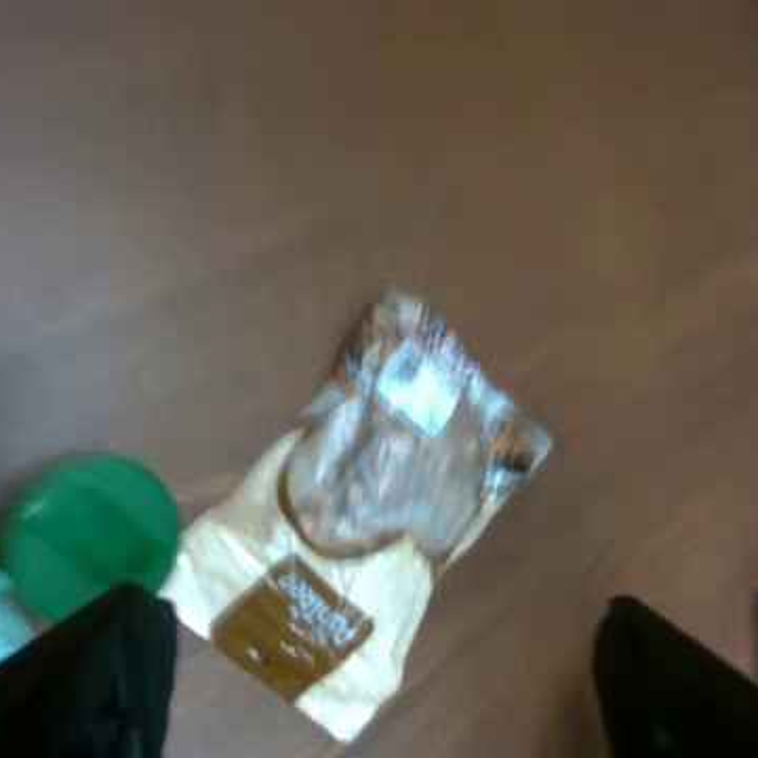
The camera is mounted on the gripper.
Is the green lid within a radius of 500 mm around the gripper fingertips? (Y/N) Y.
What's the spacing between the jaw tips and the brown label? Tell me briefly. Looks like 291 mm.
